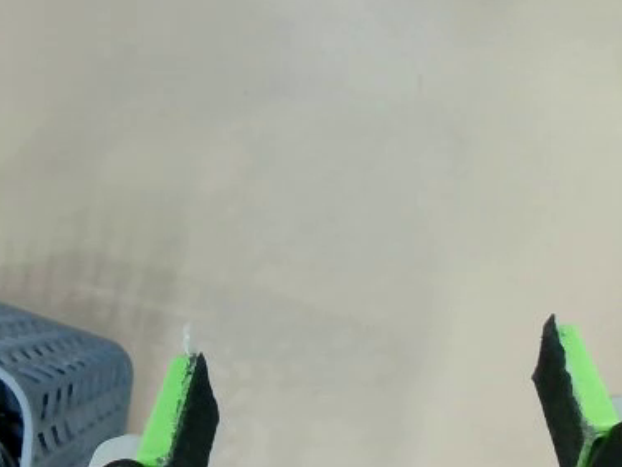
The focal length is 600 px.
is the spot at pixel 99,190 more distant from the lens than the spot at pixel 73,439 yes
Work out how far the spot at pixel 418,421 is from the camera's viewpoint. Report lengths in inches. Digits only. 12.8
What's the camera depth reading for the spot at pixel 327,50? Report lengths in inches. Digits only. 13.1
What's the straight distance from the spot at pixel 419,410 over to the spot at pixel 327,50? Report lengths in inches. Digits only. 8.3
What's the distance to the spot at pixel 383,411 from the camera position? Report lengths in inches. Digits only. 12.9
Give me the range from the camera to the spot at pixel 416,83. Report lengths in inches. Digits only. 12.9
How far is the spot at pixel 419,410 from me, looking through this camera? Report lengths in inches. Digits only. 12.8
